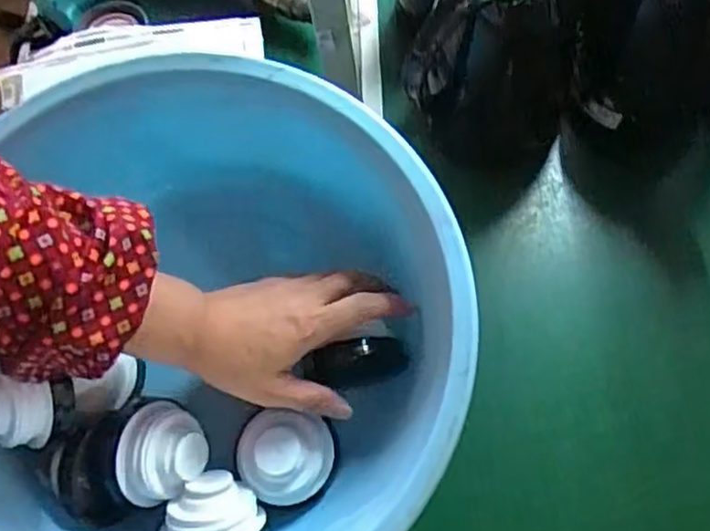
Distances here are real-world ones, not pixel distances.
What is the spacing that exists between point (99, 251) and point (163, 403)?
16.0 centimetres

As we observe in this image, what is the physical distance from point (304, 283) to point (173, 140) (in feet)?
0.503

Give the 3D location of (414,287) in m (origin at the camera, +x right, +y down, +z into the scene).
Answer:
(0.050, 0.018, 0.592)

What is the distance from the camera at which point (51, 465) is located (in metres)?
0.528

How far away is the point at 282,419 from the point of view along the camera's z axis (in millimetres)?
531

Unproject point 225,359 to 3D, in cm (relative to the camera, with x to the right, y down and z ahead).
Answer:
(-8.5, 6.2, 48.0)

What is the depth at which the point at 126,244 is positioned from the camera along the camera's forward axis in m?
0.425

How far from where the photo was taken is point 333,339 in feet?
1.663

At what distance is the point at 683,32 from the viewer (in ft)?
1.835

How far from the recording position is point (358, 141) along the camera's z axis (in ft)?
1.657

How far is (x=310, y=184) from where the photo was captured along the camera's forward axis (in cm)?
56.3

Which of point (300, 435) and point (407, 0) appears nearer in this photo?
point (300, 435)

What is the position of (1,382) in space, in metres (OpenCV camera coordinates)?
(-0.230, 0.076, 0.484)

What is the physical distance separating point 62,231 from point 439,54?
0.321 metres

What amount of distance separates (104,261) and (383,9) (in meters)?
0.435

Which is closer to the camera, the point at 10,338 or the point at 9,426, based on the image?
the point at 10,338

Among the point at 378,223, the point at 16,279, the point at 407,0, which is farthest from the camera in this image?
the point at 407,0

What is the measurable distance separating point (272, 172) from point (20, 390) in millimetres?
232

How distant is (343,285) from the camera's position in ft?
1.704

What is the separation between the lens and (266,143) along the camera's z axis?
538 mm

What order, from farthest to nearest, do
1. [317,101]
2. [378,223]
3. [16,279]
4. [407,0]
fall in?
[407,0] > [378,223] > [317,101] > [16,279]

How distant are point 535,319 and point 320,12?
1.076ft

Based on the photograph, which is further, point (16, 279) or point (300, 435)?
point (300, 435)
